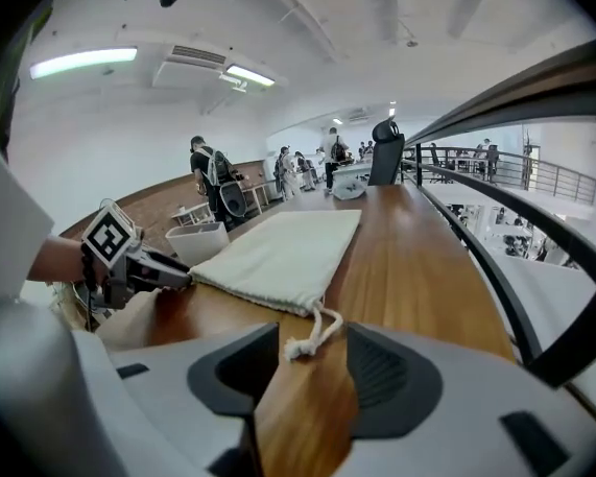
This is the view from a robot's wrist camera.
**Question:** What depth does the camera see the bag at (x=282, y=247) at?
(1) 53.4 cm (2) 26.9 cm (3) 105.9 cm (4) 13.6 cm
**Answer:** 2

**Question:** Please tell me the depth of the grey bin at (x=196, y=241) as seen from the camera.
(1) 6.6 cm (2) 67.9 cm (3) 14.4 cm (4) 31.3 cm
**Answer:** 4

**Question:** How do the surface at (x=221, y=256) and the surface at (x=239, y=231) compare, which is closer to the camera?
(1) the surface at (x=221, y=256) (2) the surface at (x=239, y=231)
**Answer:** 1

